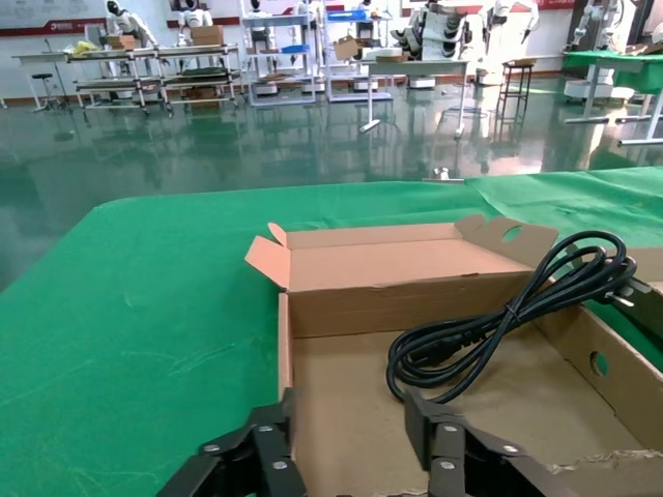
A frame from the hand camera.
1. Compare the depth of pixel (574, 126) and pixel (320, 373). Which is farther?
pixel (574, 126)
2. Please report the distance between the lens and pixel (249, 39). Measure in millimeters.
4532mm
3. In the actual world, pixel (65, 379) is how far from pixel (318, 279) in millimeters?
240mm
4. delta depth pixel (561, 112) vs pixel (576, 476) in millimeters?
3908mm
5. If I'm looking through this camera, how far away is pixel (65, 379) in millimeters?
342mm
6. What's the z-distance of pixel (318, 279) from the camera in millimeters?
419mm
